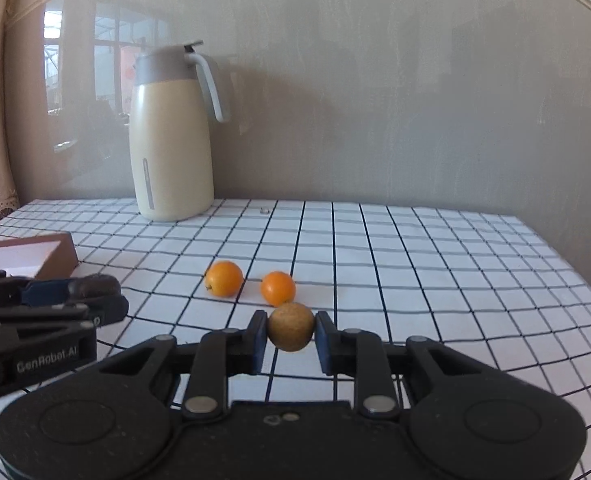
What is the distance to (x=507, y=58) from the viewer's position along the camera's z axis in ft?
1.24

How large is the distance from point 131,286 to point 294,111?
1.211ft

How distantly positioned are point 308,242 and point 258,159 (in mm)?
212

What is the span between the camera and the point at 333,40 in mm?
419

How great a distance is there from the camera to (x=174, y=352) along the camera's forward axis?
0.08m

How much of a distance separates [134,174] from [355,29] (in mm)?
429

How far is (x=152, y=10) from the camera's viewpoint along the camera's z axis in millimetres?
404

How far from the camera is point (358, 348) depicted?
0.280ft

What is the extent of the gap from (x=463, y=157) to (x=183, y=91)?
48.0 centimetres

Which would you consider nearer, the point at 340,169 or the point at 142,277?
the point at 142,277

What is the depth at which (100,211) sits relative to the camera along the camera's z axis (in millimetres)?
487

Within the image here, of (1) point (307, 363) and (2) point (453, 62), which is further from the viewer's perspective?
(2) point (453, 62)

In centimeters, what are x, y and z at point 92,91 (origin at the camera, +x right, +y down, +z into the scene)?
(-42.9, -31.8, 47.9)

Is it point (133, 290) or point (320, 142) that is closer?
point (133, 290)

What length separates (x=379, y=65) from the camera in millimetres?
429

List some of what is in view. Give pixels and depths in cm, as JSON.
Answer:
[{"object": "small tan round fruit", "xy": [291, 327], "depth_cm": 12.9}, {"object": "dark fruit", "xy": [96, 286], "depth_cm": 16.6}]

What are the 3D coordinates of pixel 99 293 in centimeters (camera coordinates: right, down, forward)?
(-12.9, 3.5, 16.7)

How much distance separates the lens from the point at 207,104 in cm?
46.3
